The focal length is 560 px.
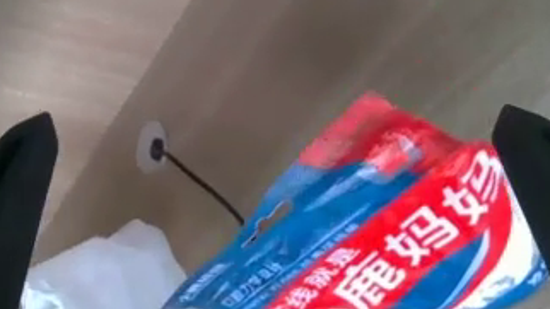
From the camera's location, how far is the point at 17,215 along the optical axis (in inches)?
3.75

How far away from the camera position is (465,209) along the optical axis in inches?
10.43

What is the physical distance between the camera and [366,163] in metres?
0.23

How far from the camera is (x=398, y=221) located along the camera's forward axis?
0.845 ft

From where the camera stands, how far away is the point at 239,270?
26.4 cm

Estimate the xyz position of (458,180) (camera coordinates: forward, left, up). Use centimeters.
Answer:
(25.0, -7.9, -1.1)

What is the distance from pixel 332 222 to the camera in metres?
0.25

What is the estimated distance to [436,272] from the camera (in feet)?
0.95

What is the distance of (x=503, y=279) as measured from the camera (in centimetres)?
30.8

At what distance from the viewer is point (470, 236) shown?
10.97 inches

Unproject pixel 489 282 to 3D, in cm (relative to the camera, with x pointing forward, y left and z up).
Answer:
(30.6, -11.3, -6.8)

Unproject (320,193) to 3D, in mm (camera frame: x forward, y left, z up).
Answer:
(237, -18, -16)
